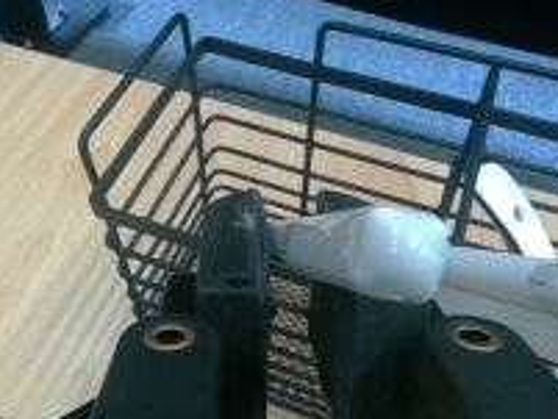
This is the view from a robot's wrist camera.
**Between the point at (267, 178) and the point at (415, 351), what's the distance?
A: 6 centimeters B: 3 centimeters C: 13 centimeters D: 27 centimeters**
D

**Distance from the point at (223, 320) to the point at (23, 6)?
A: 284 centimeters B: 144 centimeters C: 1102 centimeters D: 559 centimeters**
B

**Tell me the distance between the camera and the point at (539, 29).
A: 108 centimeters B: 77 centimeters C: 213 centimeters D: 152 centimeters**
A

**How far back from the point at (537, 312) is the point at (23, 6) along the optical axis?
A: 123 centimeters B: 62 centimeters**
A

